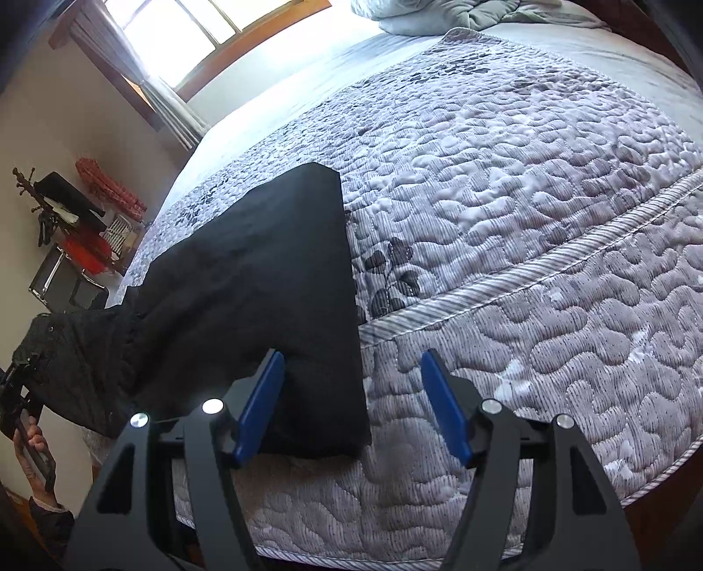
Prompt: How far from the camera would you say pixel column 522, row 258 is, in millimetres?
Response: 140 millimetres

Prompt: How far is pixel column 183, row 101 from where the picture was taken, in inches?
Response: 52 inches

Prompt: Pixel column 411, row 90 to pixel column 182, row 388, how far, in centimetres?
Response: 47 centimetres

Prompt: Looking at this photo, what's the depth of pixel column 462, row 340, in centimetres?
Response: 13 centimetres

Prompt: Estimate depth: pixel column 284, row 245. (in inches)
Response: 7 inches

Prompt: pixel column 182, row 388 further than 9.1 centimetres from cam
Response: Yes

